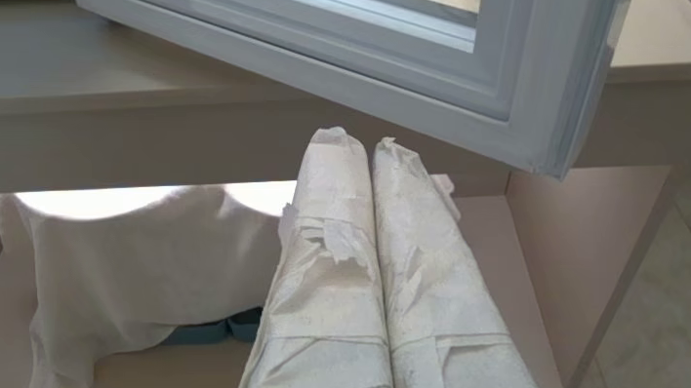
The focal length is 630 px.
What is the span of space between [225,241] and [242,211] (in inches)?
1.77

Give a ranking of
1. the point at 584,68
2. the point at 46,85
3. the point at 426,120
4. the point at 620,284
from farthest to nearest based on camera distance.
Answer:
the point at 620,284, the point at 46,85, the point at 426,120, the point at 584,68

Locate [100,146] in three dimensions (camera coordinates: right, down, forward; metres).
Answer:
(-0.185, -0.036, 0.472)

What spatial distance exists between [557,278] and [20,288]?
0.75 meters

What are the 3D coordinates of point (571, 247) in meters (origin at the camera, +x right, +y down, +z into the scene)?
(0.263, 0.062, 0.761)

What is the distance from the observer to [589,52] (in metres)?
0.27

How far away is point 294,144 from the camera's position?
0.49 m

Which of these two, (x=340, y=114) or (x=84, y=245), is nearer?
(x=340, y=114)

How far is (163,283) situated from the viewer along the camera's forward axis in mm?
752

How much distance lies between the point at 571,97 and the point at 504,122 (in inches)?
1.54

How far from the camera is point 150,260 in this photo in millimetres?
733

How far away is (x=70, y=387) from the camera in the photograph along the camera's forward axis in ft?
2.64

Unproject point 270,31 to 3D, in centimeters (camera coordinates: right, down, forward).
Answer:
(-4.5, -9.7, 38.3)

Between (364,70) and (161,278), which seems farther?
(161,278)

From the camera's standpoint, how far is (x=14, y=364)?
83.4 cm

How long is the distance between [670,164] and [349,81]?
310 mm

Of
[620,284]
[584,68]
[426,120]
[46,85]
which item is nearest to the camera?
[584,68]

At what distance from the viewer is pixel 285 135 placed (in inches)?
18.77

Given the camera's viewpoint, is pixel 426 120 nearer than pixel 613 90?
Yes

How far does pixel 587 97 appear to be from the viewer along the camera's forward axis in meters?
0.29

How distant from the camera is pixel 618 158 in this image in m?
0.52

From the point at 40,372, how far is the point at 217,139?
1.750 feet

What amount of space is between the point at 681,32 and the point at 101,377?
29.44 inches
